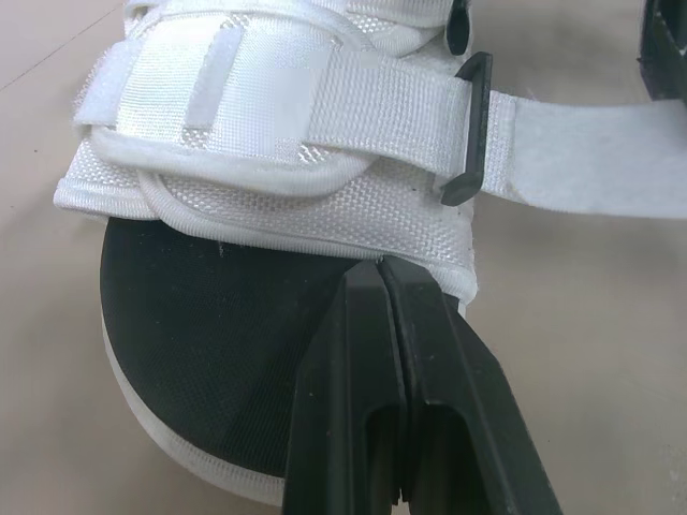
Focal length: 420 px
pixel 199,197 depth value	90 millimeters.
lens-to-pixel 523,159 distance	93 millimeters.
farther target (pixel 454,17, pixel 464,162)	Pixel 454,17.
